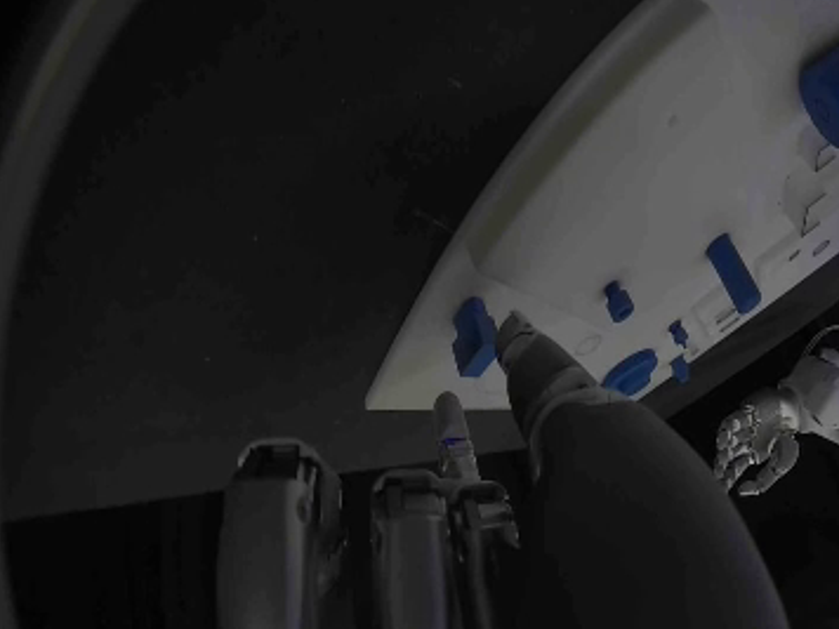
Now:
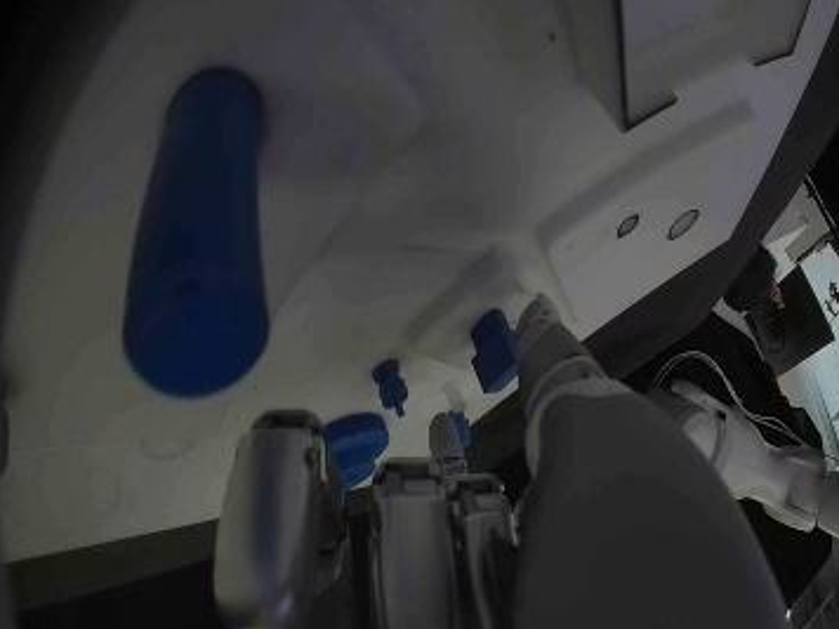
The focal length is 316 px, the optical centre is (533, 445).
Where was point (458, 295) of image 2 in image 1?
[721, 290]
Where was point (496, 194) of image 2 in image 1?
[747, 250]
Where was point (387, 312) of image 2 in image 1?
[693, 295]
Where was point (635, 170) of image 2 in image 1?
[798, 232]
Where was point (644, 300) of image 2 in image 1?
[795, 287]
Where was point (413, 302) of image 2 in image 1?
[703, 292]
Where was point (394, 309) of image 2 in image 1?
[695, 294]
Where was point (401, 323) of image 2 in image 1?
[694, 301]
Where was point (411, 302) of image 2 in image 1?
[702, 292]
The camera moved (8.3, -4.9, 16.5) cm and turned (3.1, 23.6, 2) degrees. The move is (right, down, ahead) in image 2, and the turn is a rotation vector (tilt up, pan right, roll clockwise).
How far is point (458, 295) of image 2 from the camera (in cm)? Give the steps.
Same point in image 1: (721, 290)
Lens distortion: too large to triangulate
Estimated depth ~ 12.4 cm
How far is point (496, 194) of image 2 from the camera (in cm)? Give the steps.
Same point in image 1: (747, 250)
Lens distortion: too large to triangulate
Estimated depth ~ 9.3 cm
